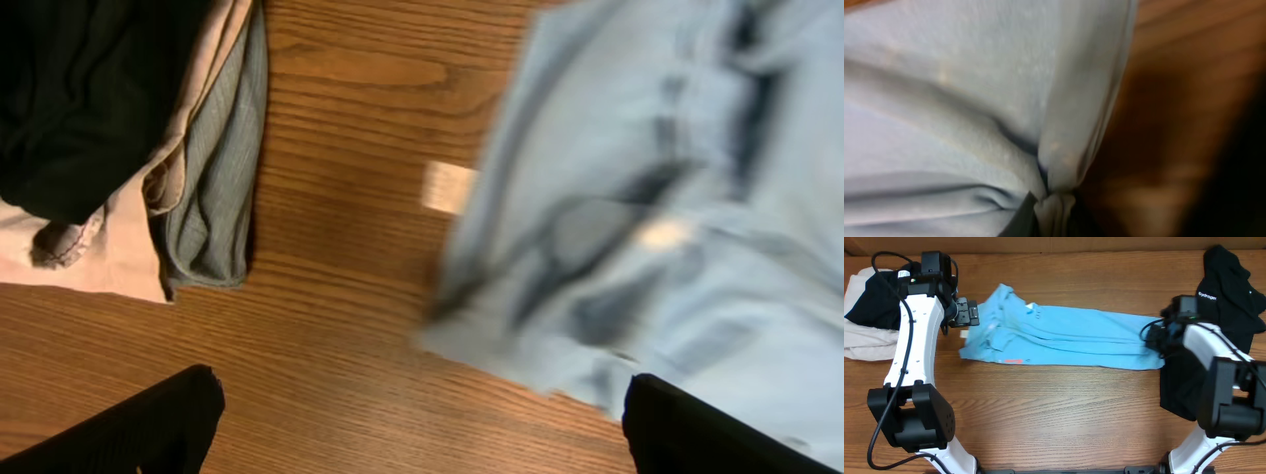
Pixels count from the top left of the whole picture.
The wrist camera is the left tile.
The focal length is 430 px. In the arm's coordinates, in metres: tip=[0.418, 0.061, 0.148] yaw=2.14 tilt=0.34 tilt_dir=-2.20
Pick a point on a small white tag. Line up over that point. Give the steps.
Small white tag: pixel (448, 187)
Spot straight below the gripper: (455, 259)
Offset right in the image: about -0.005 m
Offset up in the image: about 0.041 m
Image right, in the arm's axes = (cos(yaw), sin(yaw)) = (cos(2.14), sin(2.14)) = (-0.539, 0.842)
Image up, in the arm's axes = (-sin(yaw), cos(yaw)) = (-0.842, -0.539)
Move = offset right * image right + offset up * image up = -0.005 * (-0.539, 0.842) + 0.041 * (-0.842, -0.539) = (-0.032, -0.026) m
Goal = tip + move = (0.418, 0.061) + (-0.032, -0.026) = (0.386, 0.035) m
Distance to move = sqrt((-0.032)^2 + (-0.026)^2) = 0.041 m
Lined up before the move (within 0.02 m)? 0.041 >= 0.02, so no
